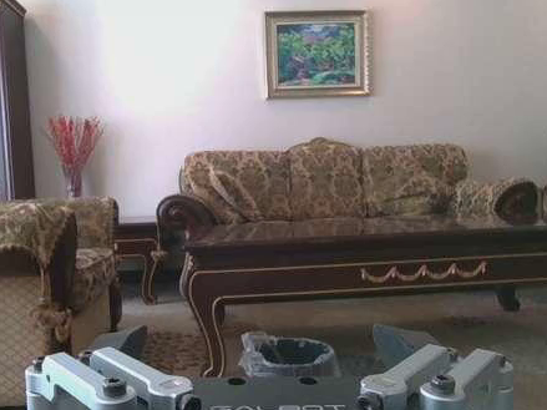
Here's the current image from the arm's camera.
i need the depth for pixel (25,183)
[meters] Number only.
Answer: 3.438
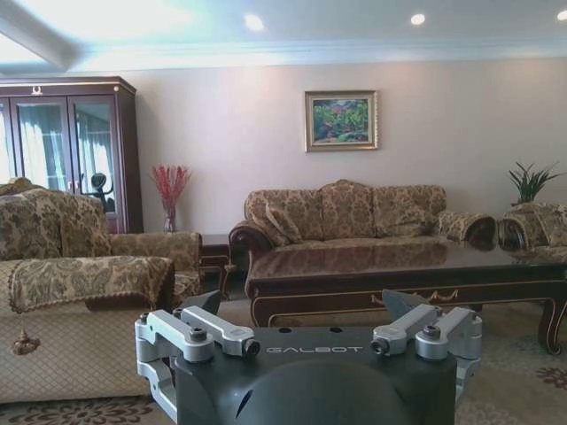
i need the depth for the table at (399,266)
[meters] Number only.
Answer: 1.853
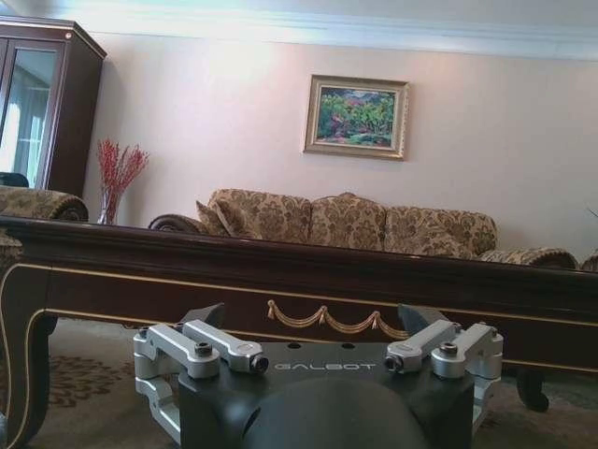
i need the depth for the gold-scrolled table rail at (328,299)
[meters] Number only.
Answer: 0.776
